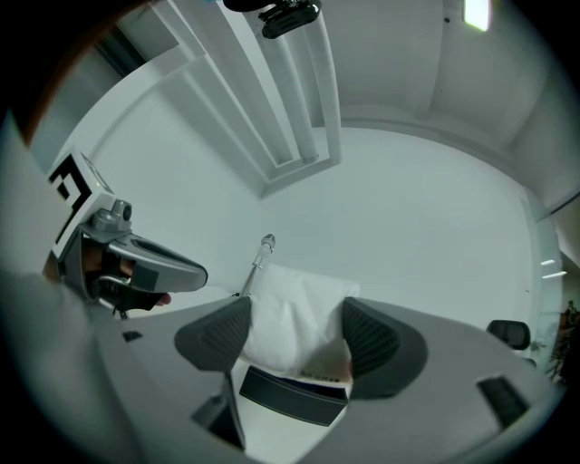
**how far between the point at (224, 245) and the point at (320, 132)
[meters] Digits only.**
1.296

**Where along the depth axis is the point at (320, 132), counting from the camera (meters)? Digits only.**
1.143

**Depth reading at the point at (373, 213) (meters)? Digits only.**
0.717

**As seen in the photo, which lies farther from the camera: the point at (270, 295) or the point at (338, 175)?**
point at (338, 175)

**Where along the depth axis is the point at (381, 155), counting from the camera (meters)? Digits only.**
0.836

**Along the viewing direction, how far away is the point at (359, 247) (meters)? Digits only.**
0.680

